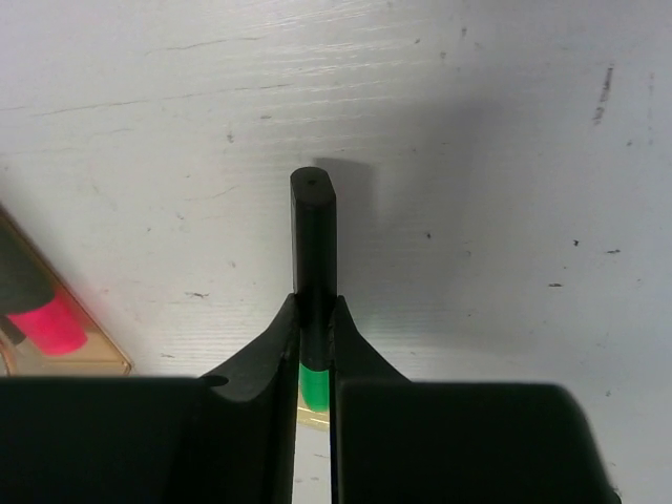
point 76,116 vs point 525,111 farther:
point 76,116
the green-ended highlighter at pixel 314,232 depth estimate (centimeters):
12.3
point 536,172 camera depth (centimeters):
12.6
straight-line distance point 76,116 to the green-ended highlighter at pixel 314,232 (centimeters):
9.6
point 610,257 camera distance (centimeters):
14.0
